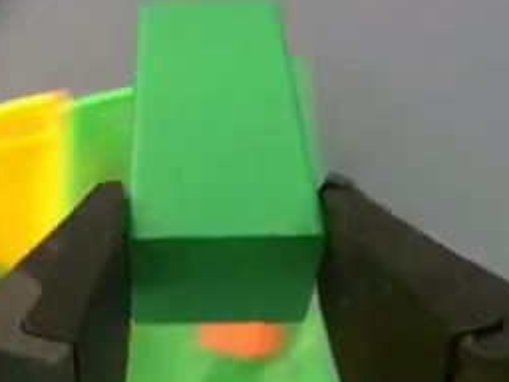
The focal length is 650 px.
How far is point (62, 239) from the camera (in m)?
0.080
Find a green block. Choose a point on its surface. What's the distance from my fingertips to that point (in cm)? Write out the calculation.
Where the fingertips would meet: at (234, 214), depth: about 11.0 cm
Green block: at (229, 225), depth: about 9.4 cm
Forward = object depth - fingertip depth = 9.4 - 11.0 = -1.6 cm
Right of the fingertips: about -0.2 cm
Down from the fingertips: about -0.1 cm
Total distance = sqrt(forward^2 + right^2 + down^2) = sqrt((-1.6)^2 + (-0.2)^2 + (-0.1)^2) = 1.6 cm
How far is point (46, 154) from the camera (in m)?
0.367
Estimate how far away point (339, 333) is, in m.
0.089
